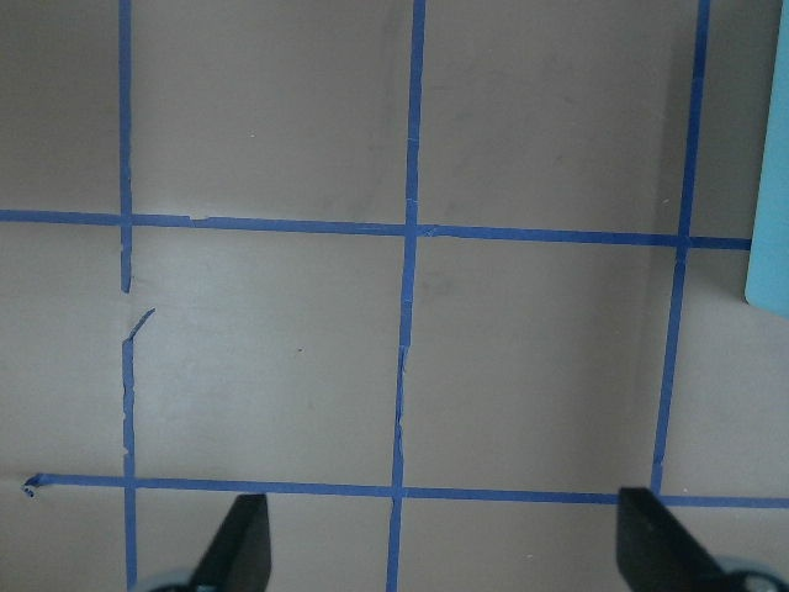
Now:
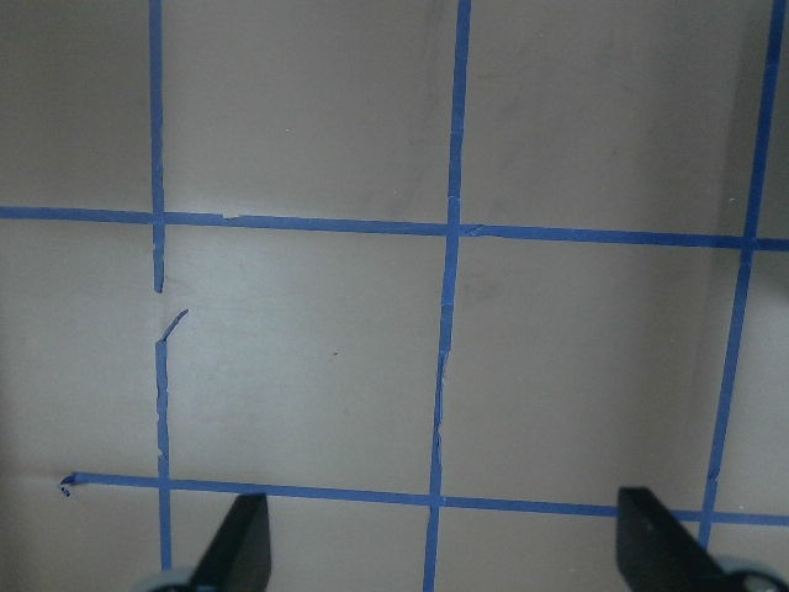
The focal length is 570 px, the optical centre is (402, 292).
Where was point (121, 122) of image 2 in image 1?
[90, 127]
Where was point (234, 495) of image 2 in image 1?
[200, 492]
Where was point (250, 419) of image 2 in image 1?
[216, 416]
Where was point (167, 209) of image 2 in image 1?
[135, 211]
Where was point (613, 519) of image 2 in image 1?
[566, 506]
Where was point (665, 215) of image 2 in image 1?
[606, 215]
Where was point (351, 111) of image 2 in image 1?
[314, 118]
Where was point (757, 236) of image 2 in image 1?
[690, 234]
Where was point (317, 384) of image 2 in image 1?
[282, 380]
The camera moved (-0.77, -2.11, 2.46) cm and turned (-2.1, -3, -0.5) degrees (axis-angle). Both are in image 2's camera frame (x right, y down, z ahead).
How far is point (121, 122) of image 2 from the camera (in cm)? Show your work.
In image 1: (90, 127)
Lens distortion: small
With the camera's turn undone = (90, 127) rotated by (2.1, 3, 0.5) degrees = (126, 106)
Parallax in y = 106 - 122 = -16 px
Pixels from centre = 106 - 292 = -186 px
Depth = (focal length * move down - pixels from centre * move ahead) / parallax = (570 * (-2.11) - (-186) * 2.46) / (-16) = (-1202.7 - (-457.56)) / (-16) = -745.14 / (-16) = 46.6 cm
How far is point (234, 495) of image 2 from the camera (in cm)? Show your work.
In image 1: (200, 492)
Lens distortion: small
With the camera's turn undone = (200, 492) rotated by (2.1, 3, 0.5) degrees = (234, 464)
Parallax in y = 464 - 495 = -31 px
Pixels from centre = 464 - 292 = 172 px
Depth = (focal length * move down - pixels from centre * move ahead) / parallax = (570 * (-2.11) - 172 * 2.46) / (-31) = (-1202.7 - 423.12) / (-31) = -1625.82 / (-31) = 52.4 cm
